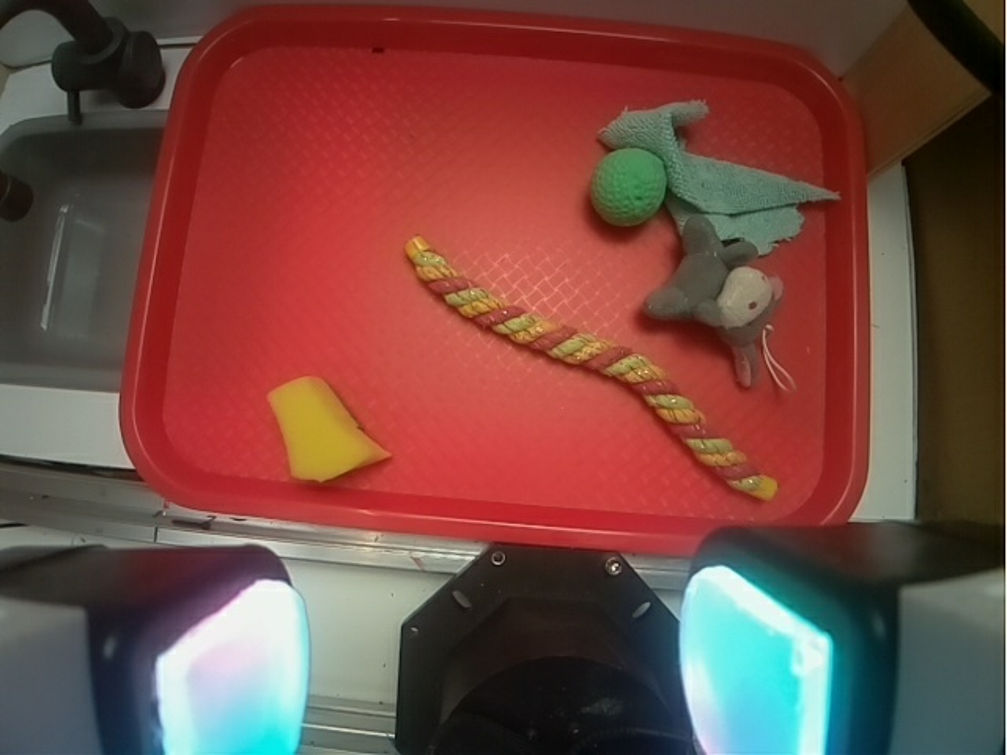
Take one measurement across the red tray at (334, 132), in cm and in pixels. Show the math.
Actual size ~ 41.3 cm
Opposite edges: (145, 249), (866, 306)
Size in the image = sqrt((866 - 145)**2 + (306 - 249)**2) = 723 px
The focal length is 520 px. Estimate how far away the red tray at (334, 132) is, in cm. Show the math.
Depth = focal length * actual size / size in the image = 520 * 41.3 / 723 = 29.7 cm
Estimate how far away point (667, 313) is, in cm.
27.2
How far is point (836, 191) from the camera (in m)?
0.287
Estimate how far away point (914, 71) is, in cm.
24.3
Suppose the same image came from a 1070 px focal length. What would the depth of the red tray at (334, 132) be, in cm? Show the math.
Depth = focal length * actual size / size in the image = 1070 * 41.3 / 723 = 61.1 cm
